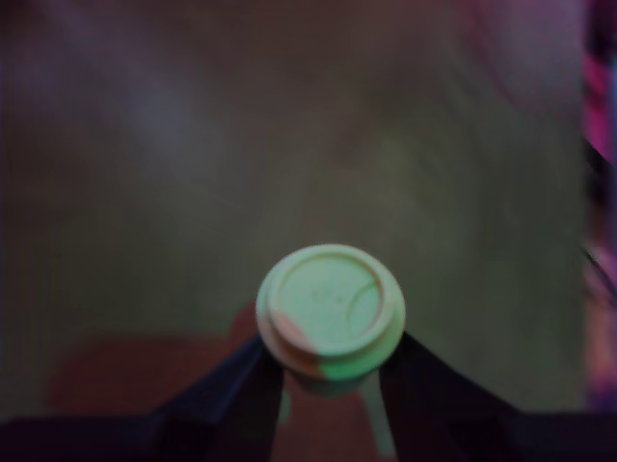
Tell me if the cup is wider than 0.49 inches. Yes.
Depth of the cup from the viewer? 3.6 inches.
